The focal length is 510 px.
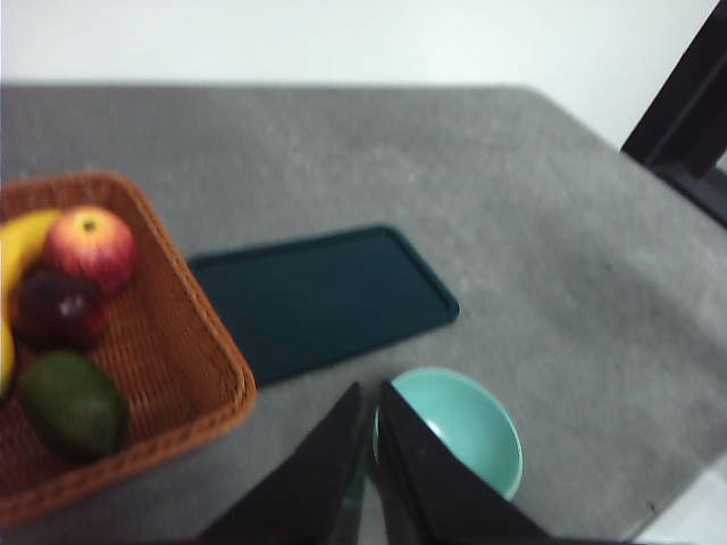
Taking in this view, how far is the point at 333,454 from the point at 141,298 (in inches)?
16.46

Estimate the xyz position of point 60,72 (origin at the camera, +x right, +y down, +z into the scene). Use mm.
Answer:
(-410, -265, 682)

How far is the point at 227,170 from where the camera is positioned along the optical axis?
2.144ft

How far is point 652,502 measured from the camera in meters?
0.479

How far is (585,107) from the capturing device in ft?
4.376

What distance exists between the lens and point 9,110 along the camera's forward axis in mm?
614

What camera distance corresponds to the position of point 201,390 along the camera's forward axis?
1.313 feet

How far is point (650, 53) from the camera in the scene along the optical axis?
4.244 ft

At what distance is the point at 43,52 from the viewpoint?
0.654 metres

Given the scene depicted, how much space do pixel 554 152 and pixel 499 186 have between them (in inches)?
8.80

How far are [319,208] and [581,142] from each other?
2.150 feet

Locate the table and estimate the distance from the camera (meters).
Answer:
(341, 148), 0.772 meters

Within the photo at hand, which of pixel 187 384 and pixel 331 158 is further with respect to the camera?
pixel 331 158

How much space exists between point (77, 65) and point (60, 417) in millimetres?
550

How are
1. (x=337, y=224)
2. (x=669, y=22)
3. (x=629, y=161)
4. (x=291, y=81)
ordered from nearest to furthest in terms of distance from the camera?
(x=337, y=224) < (x=291, y=81) < (x=629, y=161) < (x=669, y=22)

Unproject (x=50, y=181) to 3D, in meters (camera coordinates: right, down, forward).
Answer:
(-0.284, -0.081, 0.459)

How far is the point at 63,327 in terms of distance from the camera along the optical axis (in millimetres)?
372

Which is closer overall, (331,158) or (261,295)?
(261,295)

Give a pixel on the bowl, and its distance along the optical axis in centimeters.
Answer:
[460, 427], 44.9 centimeters
